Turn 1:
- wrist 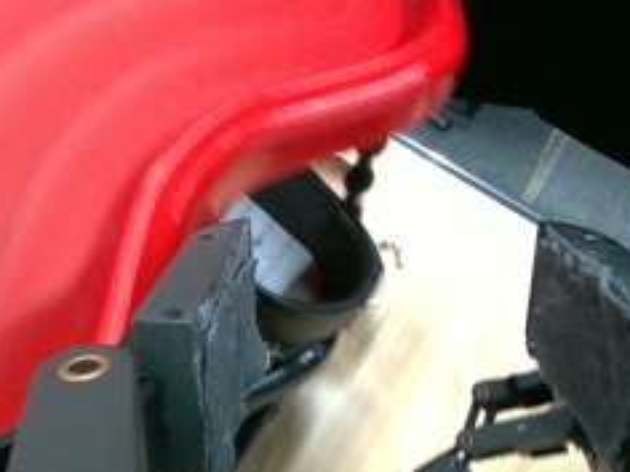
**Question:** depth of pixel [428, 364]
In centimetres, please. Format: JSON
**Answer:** {"result_cm": 47.1}

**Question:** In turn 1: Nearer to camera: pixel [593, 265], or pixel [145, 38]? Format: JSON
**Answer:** {"result": "pixel [593, 265]"}

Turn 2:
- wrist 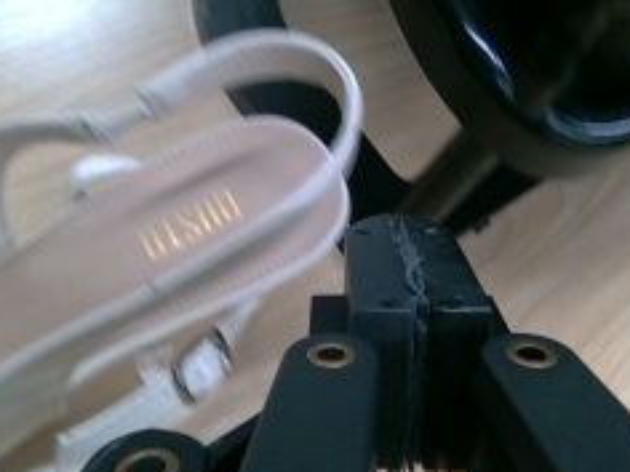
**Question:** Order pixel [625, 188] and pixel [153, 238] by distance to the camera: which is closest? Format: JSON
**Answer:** {"result": "pixel [153, 238]"}

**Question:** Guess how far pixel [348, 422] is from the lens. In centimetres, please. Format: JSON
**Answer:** {"result_cm": 6.2}

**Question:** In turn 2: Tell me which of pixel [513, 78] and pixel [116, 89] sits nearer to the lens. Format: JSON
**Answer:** {"result": "pixel [513, 78]"}

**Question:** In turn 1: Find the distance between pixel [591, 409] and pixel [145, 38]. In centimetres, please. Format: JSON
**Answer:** {"result_cm": 13.7}

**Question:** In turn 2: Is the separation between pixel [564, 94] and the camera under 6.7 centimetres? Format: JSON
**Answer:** {"result": false}

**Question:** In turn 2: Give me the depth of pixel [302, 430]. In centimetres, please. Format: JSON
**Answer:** {"result_cm": 6.1}

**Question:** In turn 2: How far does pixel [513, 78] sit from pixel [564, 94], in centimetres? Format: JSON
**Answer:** {"result_cm": 1.9}

